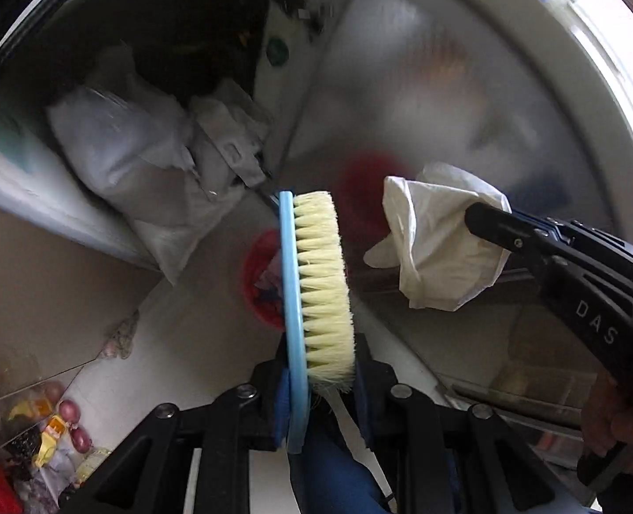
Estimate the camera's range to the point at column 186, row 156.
36.4 cm
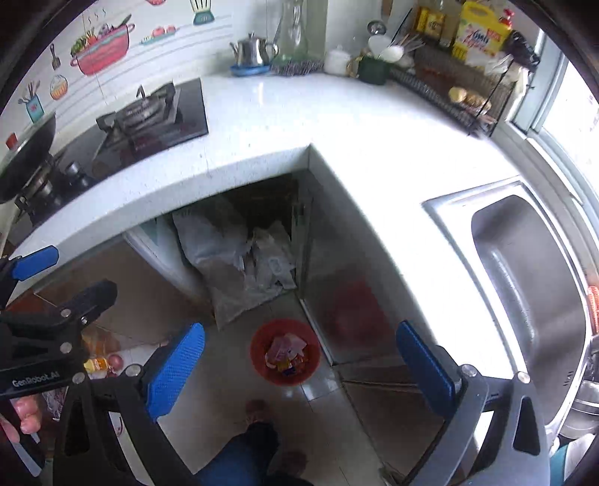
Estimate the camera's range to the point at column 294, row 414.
76.8 cm
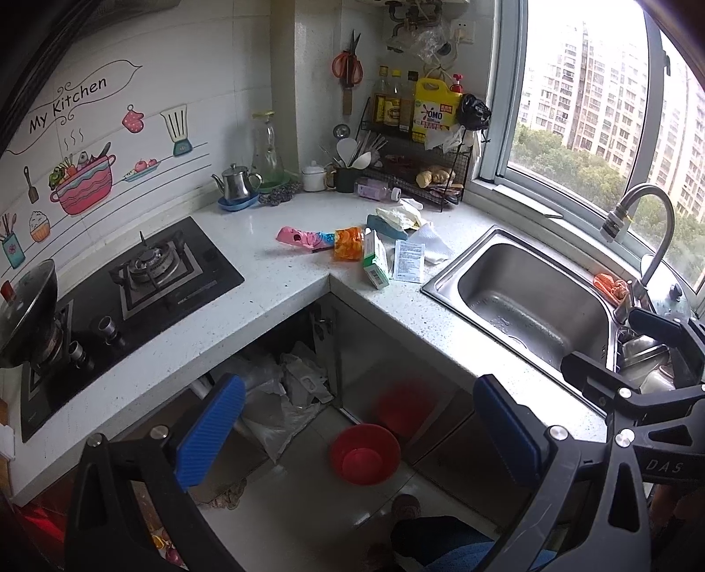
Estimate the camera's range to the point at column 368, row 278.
51.3 cm
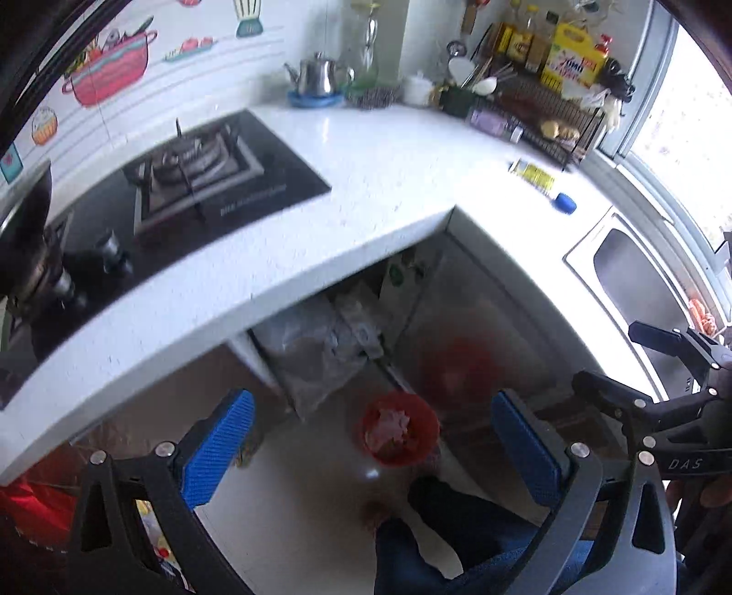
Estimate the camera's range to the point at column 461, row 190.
37.4 cm
